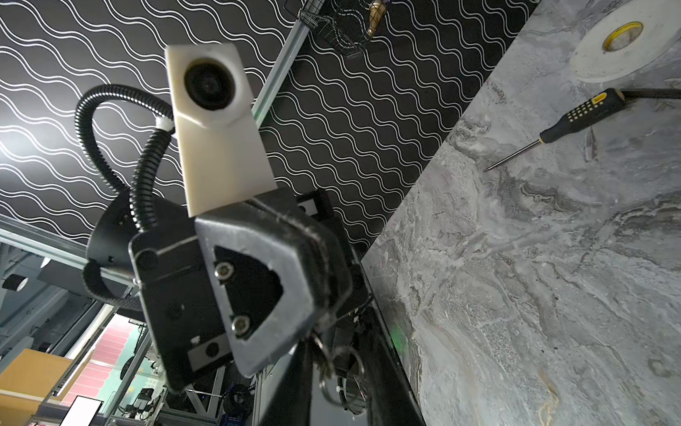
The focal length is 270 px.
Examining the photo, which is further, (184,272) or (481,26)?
(481,26)

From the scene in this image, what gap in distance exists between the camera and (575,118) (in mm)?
357

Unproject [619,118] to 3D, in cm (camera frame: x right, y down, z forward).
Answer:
(35.0, -11.2, 33.5)

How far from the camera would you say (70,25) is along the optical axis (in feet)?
1.50

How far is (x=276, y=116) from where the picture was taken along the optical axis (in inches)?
23.27

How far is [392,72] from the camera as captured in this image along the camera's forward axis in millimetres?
604

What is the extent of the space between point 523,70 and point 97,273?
2.181 ft

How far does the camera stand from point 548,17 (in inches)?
19.74

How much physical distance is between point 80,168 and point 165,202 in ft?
1.90

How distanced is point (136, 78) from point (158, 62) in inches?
2.06

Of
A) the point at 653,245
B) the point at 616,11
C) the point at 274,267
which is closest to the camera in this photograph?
the point at 274,267

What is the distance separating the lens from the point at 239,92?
0.13 meters

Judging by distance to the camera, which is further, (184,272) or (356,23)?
(356,23)

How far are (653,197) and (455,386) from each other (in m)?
0.31

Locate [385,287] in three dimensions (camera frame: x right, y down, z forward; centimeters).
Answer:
(9.4, 14.7, 58.8)

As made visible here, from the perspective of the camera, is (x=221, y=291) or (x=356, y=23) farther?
(x=356, y=23)

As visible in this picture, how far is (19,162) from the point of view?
1.730 feet

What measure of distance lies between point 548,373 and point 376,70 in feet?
1.86

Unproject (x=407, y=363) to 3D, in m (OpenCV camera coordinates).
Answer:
(0.110, 0.231, 0.463)

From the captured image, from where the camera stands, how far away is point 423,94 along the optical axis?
0.64 metres

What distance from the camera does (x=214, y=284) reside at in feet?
0.37

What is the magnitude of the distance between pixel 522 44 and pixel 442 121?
209 millimetres

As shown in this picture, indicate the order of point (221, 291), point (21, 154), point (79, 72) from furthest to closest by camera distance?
point (21, 154) → point (79, 72) → point (221, 291)
